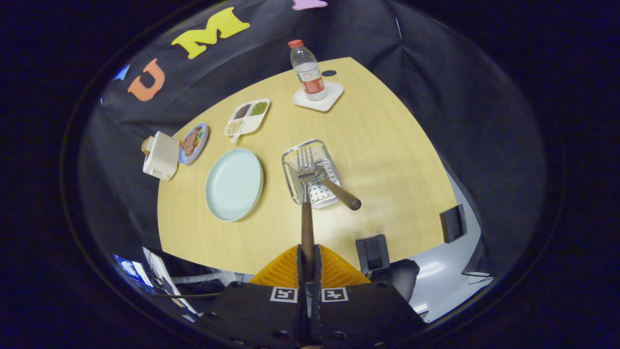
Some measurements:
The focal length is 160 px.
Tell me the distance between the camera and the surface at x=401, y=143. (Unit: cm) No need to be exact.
31 cm
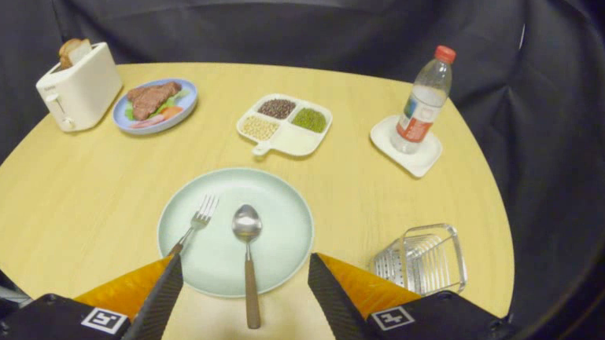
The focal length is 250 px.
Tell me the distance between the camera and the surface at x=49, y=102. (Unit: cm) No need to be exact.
30 cm
